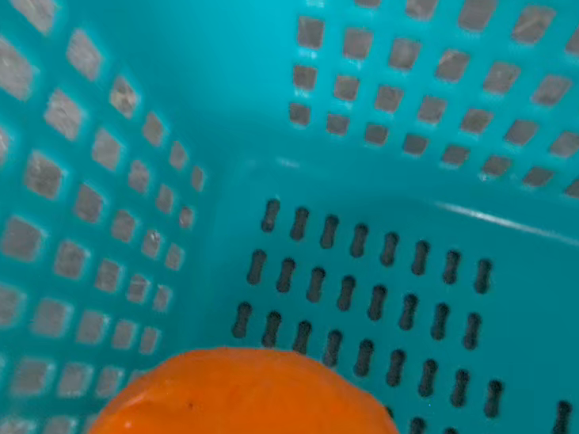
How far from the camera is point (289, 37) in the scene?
0.119m

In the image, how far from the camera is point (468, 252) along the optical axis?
156 mm

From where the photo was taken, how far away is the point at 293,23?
112 millimetres

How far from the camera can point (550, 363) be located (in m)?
0.149

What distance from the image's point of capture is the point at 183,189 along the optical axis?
0.472 ft

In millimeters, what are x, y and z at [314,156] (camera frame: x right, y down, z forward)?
(6, -16, 159)

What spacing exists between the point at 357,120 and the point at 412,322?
0.180 ft

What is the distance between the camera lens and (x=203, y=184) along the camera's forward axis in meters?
0.153

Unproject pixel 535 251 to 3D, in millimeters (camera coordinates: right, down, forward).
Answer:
(69, 10, 156)

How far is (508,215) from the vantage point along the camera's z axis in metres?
0.157

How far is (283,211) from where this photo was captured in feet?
0.522

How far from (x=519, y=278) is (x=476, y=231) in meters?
0.017

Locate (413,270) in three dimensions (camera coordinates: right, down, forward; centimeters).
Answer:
(3.5, 1.5, 15.7)

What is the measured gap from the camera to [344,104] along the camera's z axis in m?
0.141
